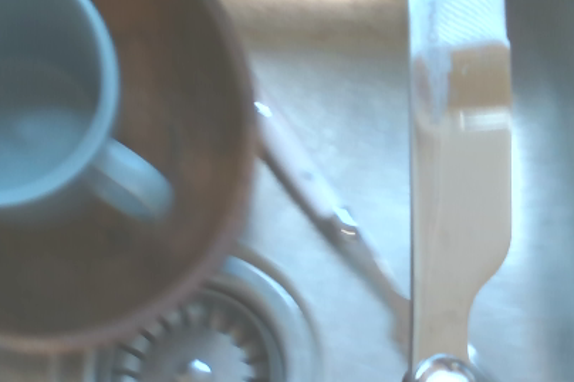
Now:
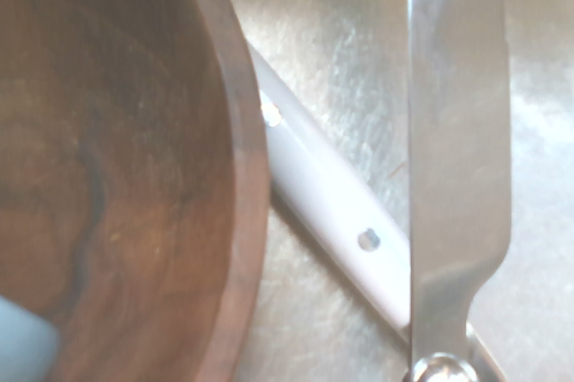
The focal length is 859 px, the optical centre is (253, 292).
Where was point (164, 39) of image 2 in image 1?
[216, 72]
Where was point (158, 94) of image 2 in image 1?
[211, 98]
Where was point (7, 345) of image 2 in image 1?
[159, 192]
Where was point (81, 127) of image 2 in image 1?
[170, 111]
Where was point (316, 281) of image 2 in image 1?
[283, 198]
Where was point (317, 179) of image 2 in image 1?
[286, 145]
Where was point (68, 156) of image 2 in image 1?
[163, 126]
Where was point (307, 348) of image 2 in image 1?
[276, 231]
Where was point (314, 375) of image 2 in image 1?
[279, 245]
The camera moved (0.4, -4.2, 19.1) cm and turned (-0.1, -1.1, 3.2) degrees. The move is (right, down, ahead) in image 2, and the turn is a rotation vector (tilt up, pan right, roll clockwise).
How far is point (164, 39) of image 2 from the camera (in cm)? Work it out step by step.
Match in image 1: (216, 72)
Lens distortion: small
Without the rotation = (216, 72) rotated by (0.1, 1.1, -3.2) degrees = (220, 73)
Disparity in x = 220 - 164 = 56 px
Pixels from centre = 220 - 253 = -33 px
Depth = (focal length * move right - pixels from centre * move ahead) / disparity = (859 * 0.4 - (-33) * 19.1) / 56 = (343.6 - (-630.3)) / 56 = 973.9 / 56 = 17.4 cm
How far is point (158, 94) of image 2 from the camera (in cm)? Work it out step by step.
Match in image 1: (211, 98)
Lens distortion: small
Without the rotation = (211, 98) rotated by (0.1, 1.1, -3.2) degrees = (217, 99)
Disparity in x = 217 - 158 = 59 px
Pixels from centre = 217 - 253 = -36 px
Depth = (focal length * move right - pixels from centre * move ahead) / disparity = (859 * 0.4 - (-36) * 19.1) / 59 = (343.6 - (-687.6)) / 59 = 1031.2 / 59 = 17.5 cm
